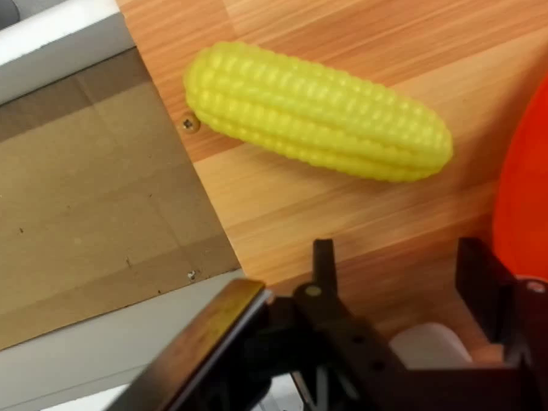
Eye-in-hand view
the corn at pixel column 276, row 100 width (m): 0.03
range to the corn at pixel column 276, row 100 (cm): 14
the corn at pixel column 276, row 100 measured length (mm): 89
